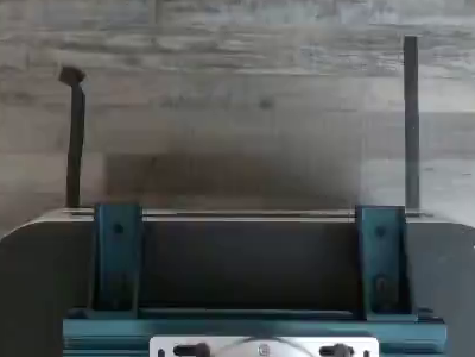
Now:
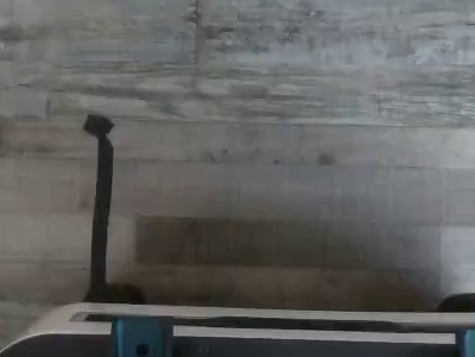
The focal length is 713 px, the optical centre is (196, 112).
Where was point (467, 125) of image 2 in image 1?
[382, 74]
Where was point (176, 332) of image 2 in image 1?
[144, 218]
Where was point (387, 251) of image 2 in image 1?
[317, 180]
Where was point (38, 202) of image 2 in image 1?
[19, 143]
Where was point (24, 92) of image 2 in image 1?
[6, 46]
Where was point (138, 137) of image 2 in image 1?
[106, 86]
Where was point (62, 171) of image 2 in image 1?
[40, 116]
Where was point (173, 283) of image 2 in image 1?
hidden
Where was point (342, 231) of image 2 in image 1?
[280, 163]
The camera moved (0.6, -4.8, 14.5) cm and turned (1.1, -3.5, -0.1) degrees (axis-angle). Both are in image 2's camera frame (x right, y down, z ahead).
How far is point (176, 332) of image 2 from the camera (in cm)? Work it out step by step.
Same point in image 1: (144, 218)
Lens distortion: small
Corrected for the turn = (144, 218) rotated by (-1.1, 3.5, 0.1) degrees = (187, 232)
Disparity in y = 232 - 332 = -100 px
Pixels from centre = 232 - 112 = 120 px
Depth = (focal length * move down - pixels from centre * move ahead) / disparity = (713 * (-4.8) - 120 * 14.5) / (-100) = (-3422.4 - 1740) / (-100) = -5162.4 / (-100) = 51.6 cm
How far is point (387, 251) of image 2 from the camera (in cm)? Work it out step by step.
Same point in image 1: (317, 180)
Lens distortion: small
Corrected for the turn = (317, 180) rotated by (-1.1, 3.5, 0.1) degrees = (362, 195)
Disparity in y = 195 - 251 = -56 px
Pixels from centre = 195 - 112 = 83 px
Depth = (focal length * move down - pixels from centre * move ahead) / disparity = (713 * (-4.8) - 83 * 14.5) / (-56) = (-3422.4 - 1203.5) / (-56) = -4625.9 / (-56) = 82.6 cm
